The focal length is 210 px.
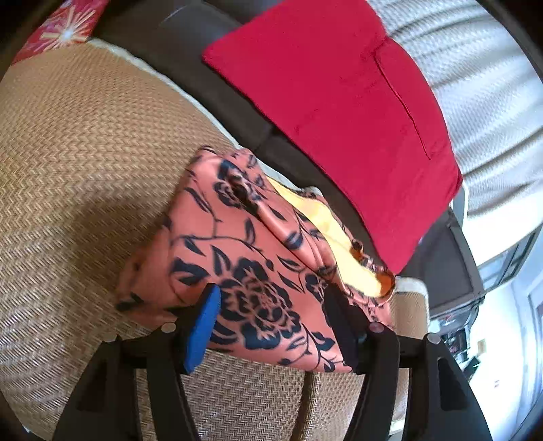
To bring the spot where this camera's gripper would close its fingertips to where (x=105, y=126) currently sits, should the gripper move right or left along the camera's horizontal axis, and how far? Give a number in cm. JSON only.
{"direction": "left", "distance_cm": 17.8}

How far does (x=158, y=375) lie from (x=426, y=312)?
0.99 m

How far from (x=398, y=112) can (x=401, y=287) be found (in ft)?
2.19

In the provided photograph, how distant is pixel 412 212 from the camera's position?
2.117 ft

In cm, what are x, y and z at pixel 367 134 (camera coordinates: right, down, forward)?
(26.2, -26.6, 47.4)

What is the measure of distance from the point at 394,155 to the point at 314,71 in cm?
34.5

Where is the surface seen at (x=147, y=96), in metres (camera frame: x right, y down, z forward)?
(-0.176, -0.196, 0.212)

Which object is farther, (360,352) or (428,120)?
(428,120)

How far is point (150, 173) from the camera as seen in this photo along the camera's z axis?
19.2 cm

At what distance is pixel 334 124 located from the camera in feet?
1.46

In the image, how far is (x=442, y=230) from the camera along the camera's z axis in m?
0.94

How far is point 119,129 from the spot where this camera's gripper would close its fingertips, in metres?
0.23

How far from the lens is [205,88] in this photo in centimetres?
35.0

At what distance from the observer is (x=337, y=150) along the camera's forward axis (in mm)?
478

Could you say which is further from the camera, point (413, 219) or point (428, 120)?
point (413, 219)

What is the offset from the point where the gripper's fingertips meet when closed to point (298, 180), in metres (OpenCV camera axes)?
(0.069, -0.165, 0.373)

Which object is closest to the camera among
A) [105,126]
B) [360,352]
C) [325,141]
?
[360,352]

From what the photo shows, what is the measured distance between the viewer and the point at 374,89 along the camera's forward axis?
16.48 inches

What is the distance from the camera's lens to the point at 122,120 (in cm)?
16.9

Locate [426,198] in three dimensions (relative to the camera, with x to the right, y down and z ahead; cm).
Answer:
(61.0, -13.6, 64.0)

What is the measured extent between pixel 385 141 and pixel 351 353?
1.983ft

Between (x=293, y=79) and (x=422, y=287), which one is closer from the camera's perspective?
(x=293, y=79)

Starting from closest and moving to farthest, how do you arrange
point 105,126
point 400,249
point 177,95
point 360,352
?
point 360,352, point 105,126, point 177,95, point 400,249

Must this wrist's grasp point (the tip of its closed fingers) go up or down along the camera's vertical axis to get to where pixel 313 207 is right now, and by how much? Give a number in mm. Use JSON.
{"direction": "up", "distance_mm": 83}

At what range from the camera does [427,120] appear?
19.33 inches

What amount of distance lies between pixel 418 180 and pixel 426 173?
5.5 cm

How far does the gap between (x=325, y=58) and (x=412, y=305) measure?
0.90 meters
